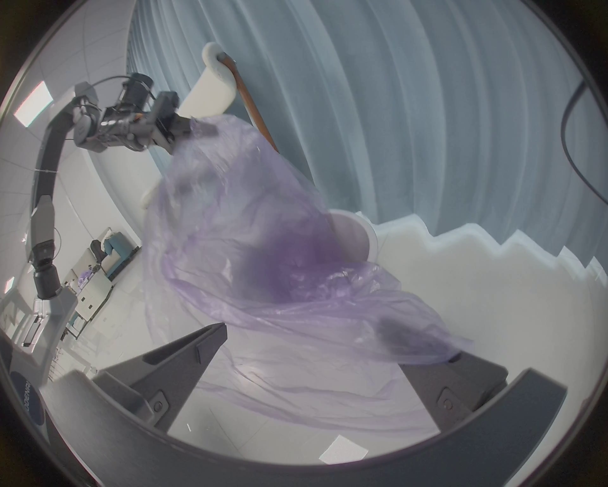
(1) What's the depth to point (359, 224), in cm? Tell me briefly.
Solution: From the viewpoint of this photo, point (359, 224) is 23.8 centimeters away.
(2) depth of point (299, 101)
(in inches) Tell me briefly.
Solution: Seen from the camera, point (299, 101) lies at a depth of 15.7 inches.
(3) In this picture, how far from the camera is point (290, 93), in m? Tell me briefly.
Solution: Point (290, 93) is at a depth of 0.382 meters.
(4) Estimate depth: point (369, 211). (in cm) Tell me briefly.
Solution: From where the picture was taken, point (369, 211) is about 53.8 centimeters away.
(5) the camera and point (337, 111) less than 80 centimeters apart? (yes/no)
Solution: Yes.
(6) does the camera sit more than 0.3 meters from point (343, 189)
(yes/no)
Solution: Yes.
